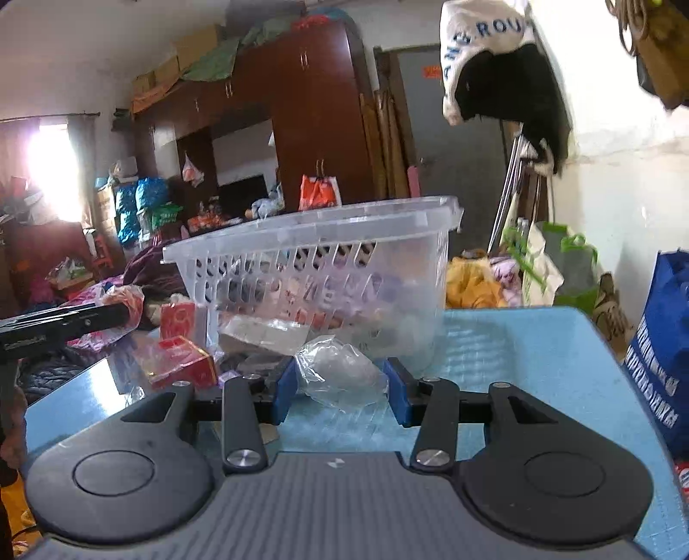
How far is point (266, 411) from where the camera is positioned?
0.095 metres

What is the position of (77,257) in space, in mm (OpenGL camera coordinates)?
(-2559, 285, -2325)

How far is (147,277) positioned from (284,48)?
7.261 feet

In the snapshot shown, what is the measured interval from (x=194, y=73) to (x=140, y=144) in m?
1.125

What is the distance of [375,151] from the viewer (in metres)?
2.435

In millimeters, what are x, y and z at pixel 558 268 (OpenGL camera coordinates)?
(494, 42, -605)

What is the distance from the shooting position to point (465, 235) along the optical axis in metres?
2.562

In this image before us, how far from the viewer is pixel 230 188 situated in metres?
3.074

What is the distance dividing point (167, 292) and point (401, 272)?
1.102 m

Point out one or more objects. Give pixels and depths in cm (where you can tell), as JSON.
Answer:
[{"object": "blue printed bag", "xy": [663, 358]}, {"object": "crumpled plastic bag", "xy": [133, 299], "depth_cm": 22.7}]

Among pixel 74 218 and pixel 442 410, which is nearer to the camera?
pixel 442 410

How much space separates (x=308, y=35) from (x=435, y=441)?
115.76 inches

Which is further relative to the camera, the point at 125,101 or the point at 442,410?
the point at 125,101

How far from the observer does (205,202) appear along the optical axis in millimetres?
3171

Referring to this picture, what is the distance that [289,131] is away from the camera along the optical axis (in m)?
2.418

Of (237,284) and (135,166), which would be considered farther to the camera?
(135,166)

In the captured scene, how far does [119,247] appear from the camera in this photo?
2.958 meters

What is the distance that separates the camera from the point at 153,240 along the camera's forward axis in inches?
108.30
